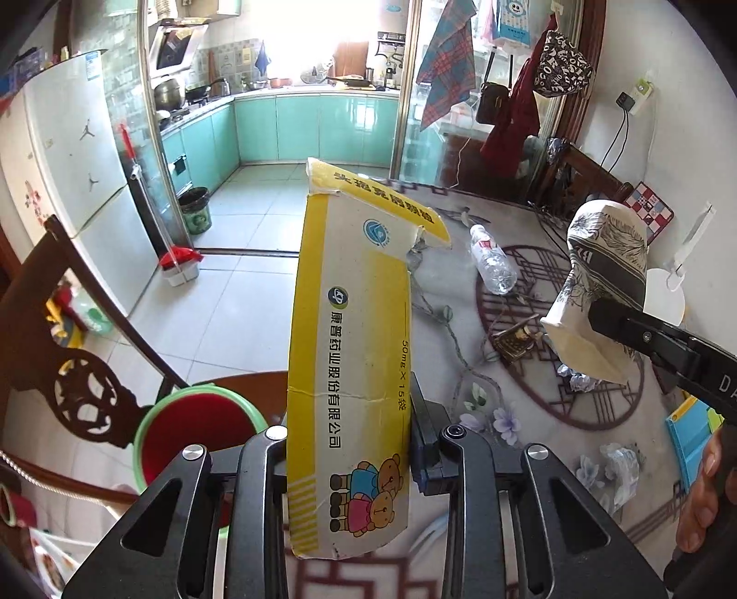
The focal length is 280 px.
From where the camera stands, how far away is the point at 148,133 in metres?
0.95

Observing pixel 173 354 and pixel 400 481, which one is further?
pixel 173 354

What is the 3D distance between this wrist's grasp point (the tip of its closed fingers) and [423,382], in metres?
0.23

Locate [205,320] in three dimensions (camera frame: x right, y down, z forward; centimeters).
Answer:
(-78.7, 8.9, 125.6)

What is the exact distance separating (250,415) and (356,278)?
0.36 metres

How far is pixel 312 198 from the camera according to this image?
0.304 ft

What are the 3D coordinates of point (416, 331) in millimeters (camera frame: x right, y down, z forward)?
(75, 40, 392)

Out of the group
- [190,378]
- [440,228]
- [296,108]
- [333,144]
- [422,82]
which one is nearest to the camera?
[440,228]

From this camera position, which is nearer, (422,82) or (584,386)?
(584,386)

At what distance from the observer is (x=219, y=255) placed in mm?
1563

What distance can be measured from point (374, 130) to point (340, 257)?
2620 millimetres

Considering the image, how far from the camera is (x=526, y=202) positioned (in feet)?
3.74

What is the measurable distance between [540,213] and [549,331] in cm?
77.3

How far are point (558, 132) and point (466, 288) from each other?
108.5 cm

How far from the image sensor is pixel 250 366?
1123mm

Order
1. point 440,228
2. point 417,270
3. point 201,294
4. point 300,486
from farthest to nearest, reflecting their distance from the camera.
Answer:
1. point 201,294
2. point 417,270
3. point 440,228
4. point 300,486

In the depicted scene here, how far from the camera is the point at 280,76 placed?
7.003 ft

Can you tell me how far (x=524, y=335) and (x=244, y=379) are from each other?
629 mm

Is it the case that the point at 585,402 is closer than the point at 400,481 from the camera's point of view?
No

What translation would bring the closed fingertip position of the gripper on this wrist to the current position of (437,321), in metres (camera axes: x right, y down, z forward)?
(0.109, -0.007, 0.275)

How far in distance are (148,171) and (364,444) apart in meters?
1.78

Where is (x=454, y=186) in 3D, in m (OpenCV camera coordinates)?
(0.416, -0.530, 1.171)

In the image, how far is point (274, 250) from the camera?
1.61 meters

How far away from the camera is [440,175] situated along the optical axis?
1.19 m

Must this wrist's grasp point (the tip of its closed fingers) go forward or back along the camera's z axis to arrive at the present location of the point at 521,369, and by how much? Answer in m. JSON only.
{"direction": "forward", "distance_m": 0.227}

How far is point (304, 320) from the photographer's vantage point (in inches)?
3.04

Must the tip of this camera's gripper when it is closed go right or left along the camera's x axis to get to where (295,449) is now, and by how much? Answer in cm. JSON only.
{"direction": "left", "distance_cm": 1.7}
